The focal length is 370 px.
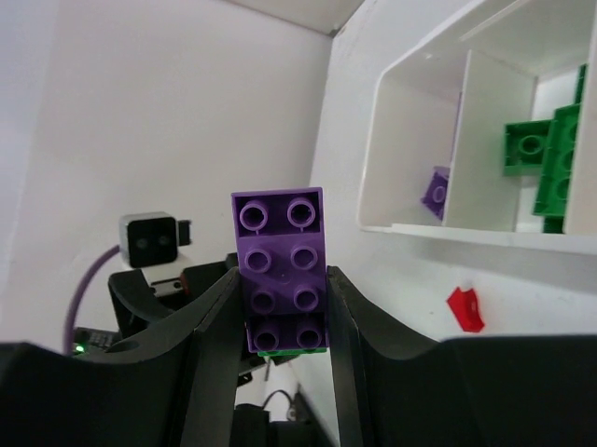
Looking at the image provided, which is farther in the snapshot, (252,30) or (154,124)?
(252,30)

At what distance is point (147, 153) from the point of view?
752 millimetres

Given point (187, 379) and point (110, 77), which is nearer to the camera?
point (187, 379)

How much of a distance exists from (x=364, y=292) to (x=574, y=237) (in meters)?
0.35

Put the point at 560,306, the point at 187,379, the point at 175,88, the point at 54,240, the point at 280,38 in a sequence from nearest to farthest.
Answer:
1. the point at 187,379
2. the point at 560,306
3. the point at 54,240
4. the point at 175,88
5. the point at 280,38

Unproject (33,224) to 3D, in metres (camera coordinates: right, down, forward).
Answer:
(-0.507, -0.002, 0.691)

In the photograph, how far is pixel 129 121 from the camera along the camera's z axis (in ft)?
2.42

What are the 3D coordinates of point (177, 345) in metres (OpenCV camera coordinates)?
(-0.024, 0.023, 0.072)

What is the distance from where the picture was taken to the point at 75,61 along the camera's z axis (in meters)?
0.71

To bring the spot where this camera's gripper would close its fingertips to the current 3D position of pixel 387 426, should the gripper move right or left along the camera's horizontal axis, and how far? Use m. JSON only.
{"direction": "right", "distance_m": 0.019}

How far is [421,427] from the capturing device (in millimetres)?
43

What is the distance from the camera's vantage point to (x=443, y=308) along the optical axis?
1.096 ft

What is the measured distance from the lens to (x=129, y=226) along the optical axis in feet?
0.95

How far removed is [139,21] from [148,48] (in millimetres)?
55

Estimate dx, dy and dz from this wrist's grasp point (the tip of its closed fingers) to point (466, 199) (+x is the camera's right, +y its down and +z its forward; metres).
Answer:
(0.119, -0.037, 0.102)

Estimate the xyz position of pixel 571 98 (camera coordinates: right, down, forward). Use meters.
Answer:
(0.180, -0.085, 0.242)

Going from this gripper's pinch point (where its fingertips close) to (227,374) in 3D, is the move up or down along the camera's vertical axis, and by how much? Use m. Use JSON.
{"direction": "down", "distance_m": 0.023}

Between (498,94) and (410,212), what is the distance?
11.7 cm

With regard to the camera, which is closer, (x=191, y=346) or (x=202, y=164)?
(x=191, y=346)

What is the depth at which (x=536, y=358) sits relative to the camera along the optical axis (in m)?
0.03

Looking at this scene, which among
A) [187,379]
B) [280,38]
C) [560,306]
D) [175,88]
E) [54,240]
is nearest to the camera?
[187,379]

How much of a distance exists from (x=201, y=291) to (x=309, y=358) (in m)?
0.38

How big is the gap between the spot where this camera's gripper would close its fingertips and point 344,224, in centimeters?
43.6

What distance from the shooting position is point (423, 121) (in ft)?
1.08

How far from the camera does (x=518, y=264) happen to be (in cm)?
26.7

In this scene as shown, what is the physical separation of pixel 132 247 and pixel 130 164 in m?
0.52

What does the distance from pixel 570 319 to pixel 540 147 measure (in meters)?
0.11
